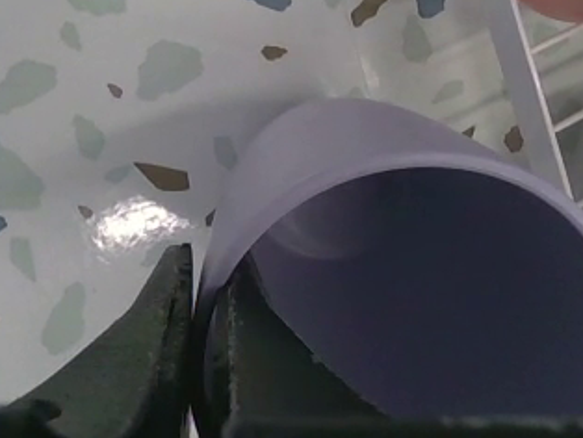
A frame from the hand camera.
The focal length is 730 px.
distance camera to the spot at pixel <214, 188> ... 9.1 in
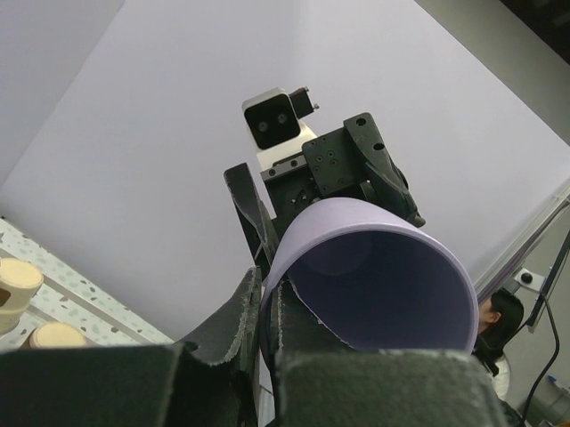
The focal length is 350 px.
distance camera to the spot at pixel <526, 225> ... 31.7 in
